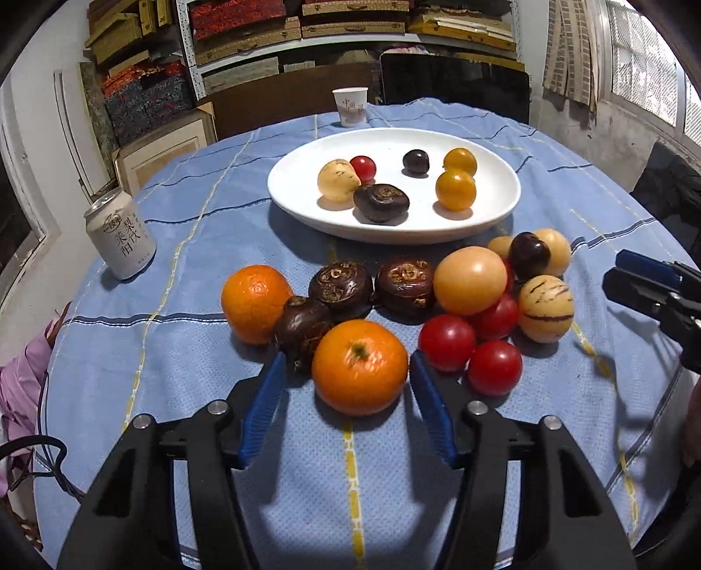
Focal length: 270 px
- Give the range difference of the spot at pixel x=404, y=117 relative to the spot at pixel x=438, y=201. A rough figure will do. Reply in plain English.
- The range offset of the spot at pixel x=404, y=117 beyond the spot at pixel x=438, y=201 is 29 cm.
- What is the distance between the camera and the can at x=121, y=237? A rough figure will do. Reply in plain English.
- Looking through the camera, the can at x=121, y=237 is about 20 cm away.
- The spot at pixel x=405, y=265 closer than the spot at pixel x=224, y=226?
- Yes
- At what distance from the camera does the spot at pixel x=553, y=214 appear? A rough figure will do. Reply in plain English.
- The range from the camera to the spot at pixel x=553, y=214 is 21 cm.
- camera to the spot at pixel x=427, y=189 distance pls
A rough figure will do. Reply in plain English.
- The spot at pixel x=427, y=189 is at a depth of 26 cm.
- What's the distance between the spot at pixel x=438, y=201 and the can at x=121, y=237? A rough figure will do. Reply in plain English.
- The distance separating the spot at pixel x=438, y=201 and the can at x=121, y=237 is roughly 32 cm.
- What depth does the camera see the spot at pixel x=122, y=250 at? A rough figure will do. Reply in plain English.
- As far as I can tell, the spot at pixel x=122, y=250 is 20 cm from the camera.
